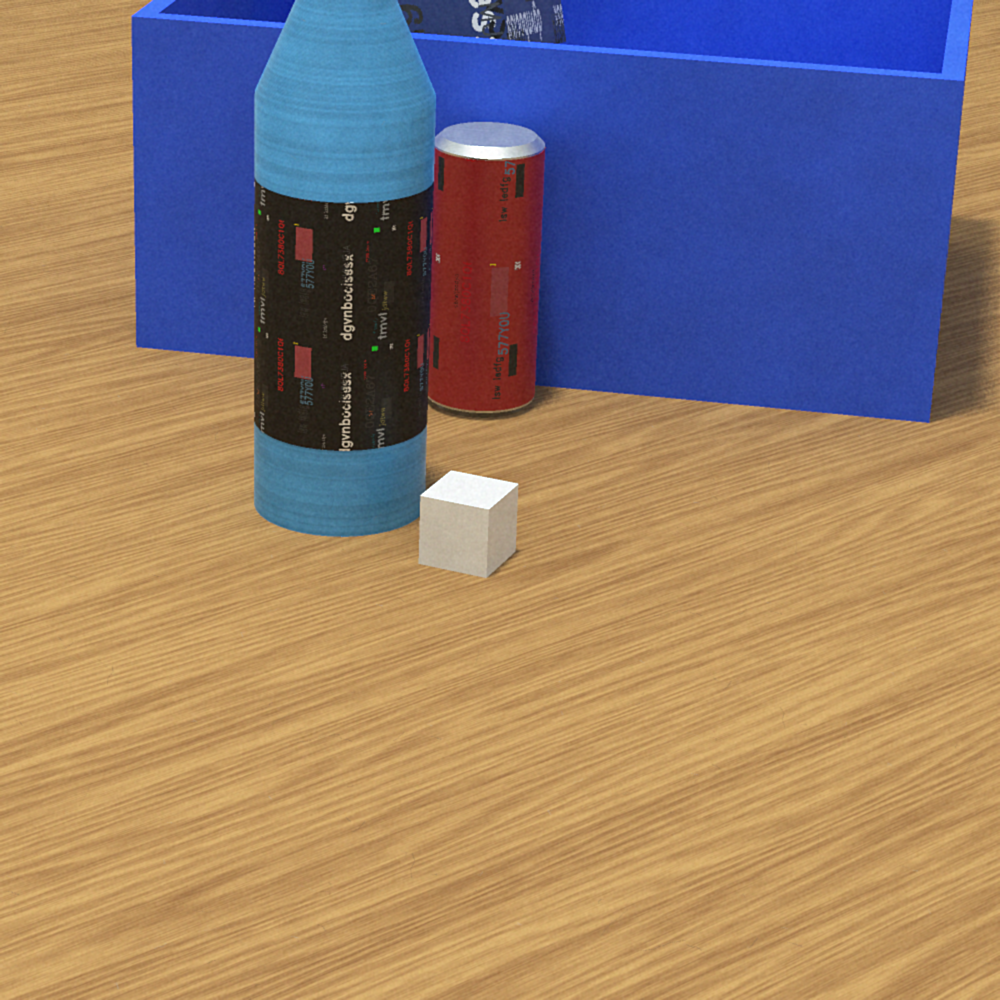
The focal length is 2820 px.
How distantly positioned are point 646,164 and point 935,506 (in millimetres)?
220

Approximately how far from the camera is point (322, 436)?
120.2cm

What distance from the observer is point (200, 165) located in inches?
54.74

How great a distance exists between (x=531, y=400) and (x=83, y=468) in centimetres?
22.5

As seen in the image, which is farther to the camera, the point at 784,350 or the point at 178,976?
the point at 784,350

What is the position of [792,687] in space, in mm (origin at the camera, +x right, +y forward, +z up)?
(114, 1100, -73)

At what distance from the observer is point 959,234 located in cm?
166.4

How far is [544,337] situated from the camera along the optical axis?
1392mm

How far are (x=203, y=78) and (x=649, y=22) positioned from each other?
343 millimetres

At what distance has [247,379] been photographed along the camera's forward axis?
1.40 metres

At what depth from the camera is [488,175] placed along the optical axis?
1.31 metres

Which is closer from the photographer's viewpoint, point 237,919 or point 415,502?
point 237,919

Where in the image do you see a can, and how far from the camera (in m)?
[485,268], 1.325 m

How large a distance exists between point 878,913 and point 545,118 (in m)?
0.53

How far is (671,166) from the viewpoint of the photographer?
134.8 centimetres

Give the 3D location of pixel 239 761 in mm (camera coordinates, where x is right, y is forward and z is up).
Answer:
(-95, 1028, -95)

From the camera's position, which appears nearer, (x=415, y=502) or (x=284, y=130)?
(x=284, y=130)

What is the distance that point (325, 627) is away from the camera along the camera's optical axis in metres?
1.14
